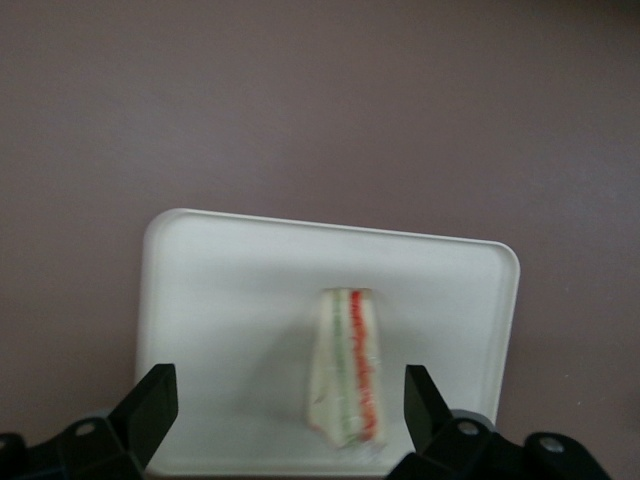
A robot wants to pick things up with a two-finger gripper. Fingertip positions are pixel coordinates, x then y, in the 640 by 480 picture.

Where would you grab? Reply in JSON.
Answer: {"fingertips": [[305, 429], [392, 417]]}

